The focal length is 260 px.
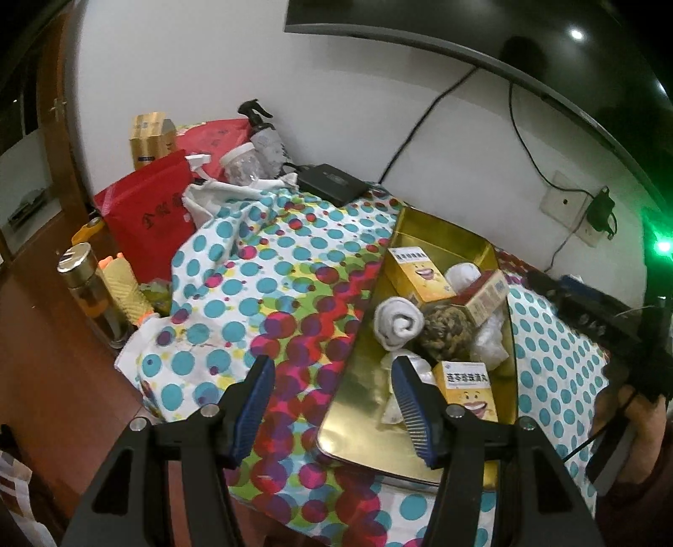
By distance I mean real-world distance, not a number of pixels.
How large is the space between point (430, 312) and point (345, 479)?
172 mm

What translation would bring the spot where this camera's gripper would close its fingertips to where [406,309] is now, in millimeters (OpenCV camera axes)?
(61, -19, 76)

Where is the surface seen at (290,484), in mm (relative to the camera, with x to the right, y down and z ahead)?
(-32, 148, 153)

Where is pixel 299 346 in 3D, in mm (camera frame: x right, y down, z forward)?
(-31, 54, 241)

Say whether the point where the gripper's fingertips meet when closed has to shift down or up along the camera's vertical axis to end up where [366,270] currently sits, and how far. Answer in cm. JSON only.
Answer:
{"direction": "up", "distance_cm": 5.9}

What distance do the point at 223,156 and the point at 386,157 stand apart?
301mm

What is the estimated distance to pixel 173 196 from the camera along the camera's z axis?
0.32 metres

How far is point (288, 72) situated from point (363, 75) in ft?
0.52

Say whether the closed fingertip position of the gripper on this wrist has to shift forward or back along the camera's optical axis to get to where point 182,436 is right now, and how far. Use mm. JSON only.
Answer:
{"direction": "back", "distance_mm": 72}

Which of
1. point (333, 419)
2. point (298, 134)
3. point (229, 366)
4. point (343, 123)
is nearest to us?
point (333, 419)

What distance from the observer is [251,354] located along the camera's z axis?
0.23m

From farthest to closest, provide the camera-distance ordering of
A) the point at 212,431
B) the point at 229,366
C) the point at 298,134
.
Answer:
the point at 298,134
the point at 229,366
the point at 212,431

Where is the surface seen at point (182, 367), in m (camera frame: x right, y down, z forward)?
(-0.139, 0.072, 0.202)

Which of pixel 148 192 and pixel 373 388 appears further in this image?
pixel 148 192

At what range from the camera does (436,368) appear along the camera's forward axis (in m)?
0.21

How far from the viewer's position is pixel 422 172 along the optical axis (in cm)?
43.1

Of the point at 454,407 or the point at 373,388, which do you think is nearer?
the point at 454,407

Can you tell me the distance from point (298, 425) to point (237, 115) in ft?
2.06

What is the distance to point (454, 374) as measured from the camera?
7.83 inches

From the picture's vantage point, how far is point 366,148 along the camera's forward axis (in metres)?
0.45

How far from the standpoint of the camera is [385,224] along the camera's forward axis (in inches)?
16.41

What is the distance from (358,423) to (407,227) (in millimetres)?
292

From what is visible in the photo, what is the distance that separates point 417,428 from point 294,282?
0.24m

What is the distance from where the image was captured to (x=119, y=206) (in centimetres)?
23.4

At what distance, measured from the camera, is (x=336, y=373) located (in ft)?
0.74

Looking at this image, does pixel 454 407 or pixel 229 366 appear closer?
pixel 454 407

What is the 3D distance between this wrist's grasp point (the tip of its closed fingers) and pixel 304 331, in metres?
0.13
